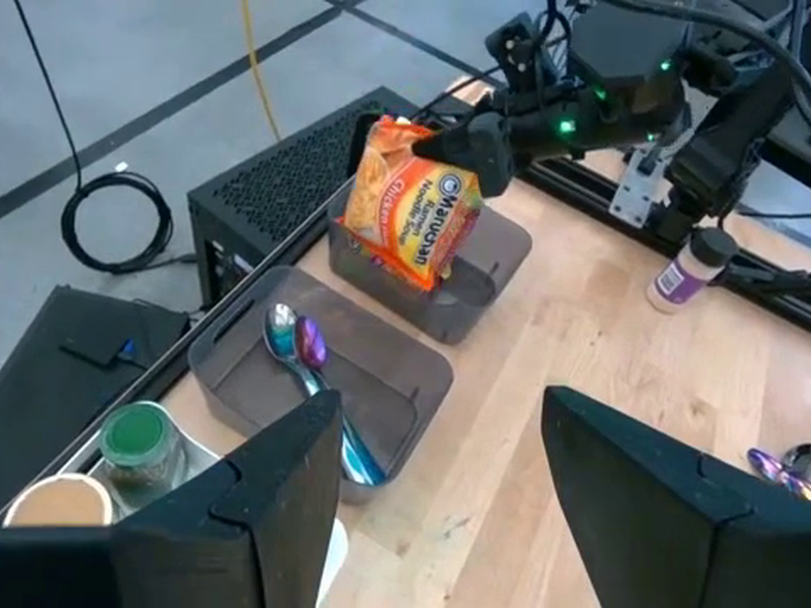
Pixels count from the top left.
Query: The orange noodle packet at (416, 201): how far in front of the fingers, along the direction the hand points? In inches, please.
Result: ~16.3 in.
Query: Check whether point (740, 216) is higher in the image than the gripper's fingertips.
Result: Yes.
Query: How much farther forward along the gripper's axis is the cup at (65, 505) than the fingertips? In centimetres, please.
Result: ~16.8 cm.
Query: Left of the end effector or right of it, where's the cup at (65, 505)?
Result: Left.
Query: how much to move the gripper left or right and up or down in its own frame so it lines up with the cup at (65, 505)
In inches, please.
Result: Left 8.0 in and down 6.5 in.
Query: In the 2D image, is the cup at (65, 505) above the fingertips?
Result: No.
